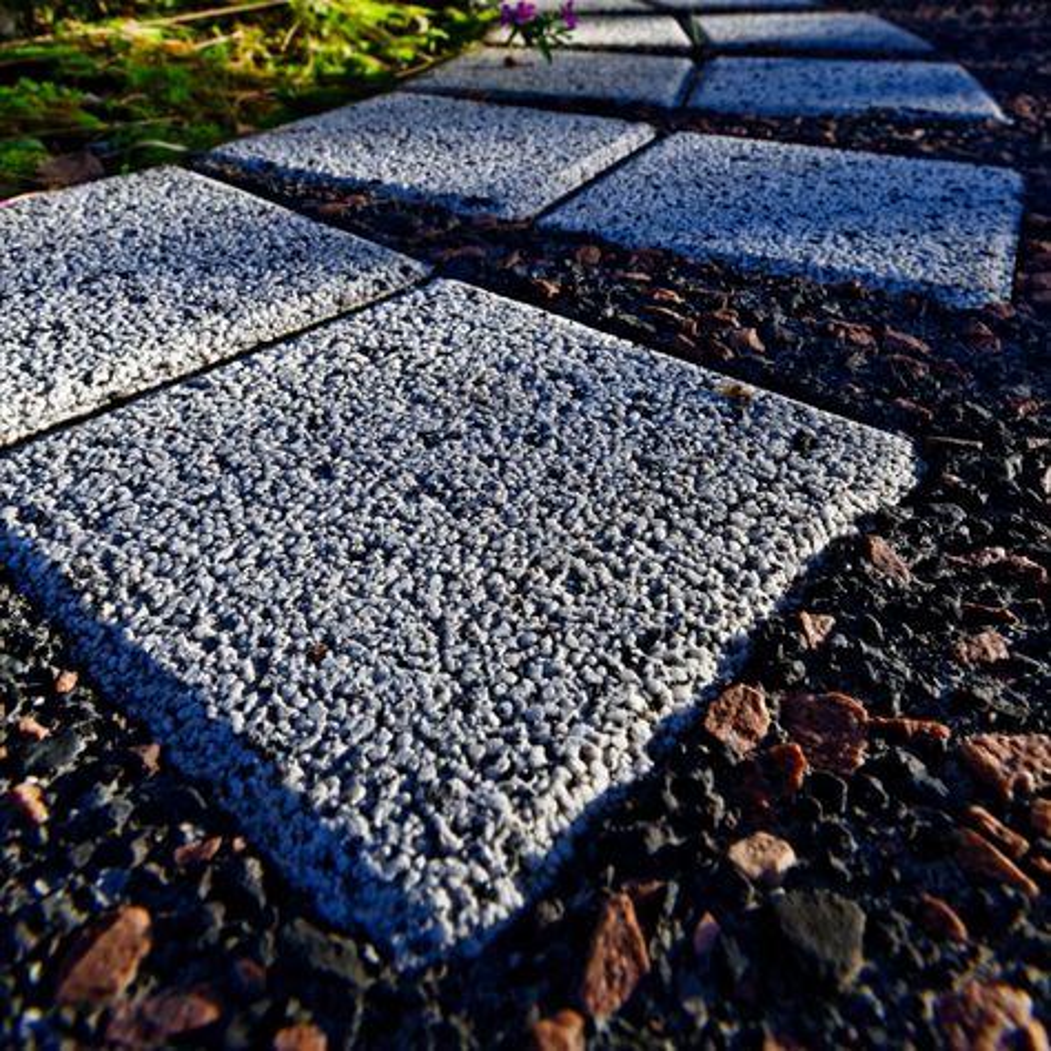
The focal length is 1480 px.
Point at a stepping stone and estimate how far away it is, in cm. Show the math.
Location: (814, 213)
Edge pixels: (557, 209), (1014, 236)
Apparent size = sqrt((1014 - 557)^2 + (236 - 209)^2) = 458 px
True size ≈ 31.0 cm
Depth = focal length * true size / apparent size = 1480 * 31.0 / 458 = 100.2 cm
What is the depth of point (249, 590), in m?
0.704
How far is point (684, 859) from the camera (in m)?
0.629
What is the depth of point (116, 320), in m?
0.846
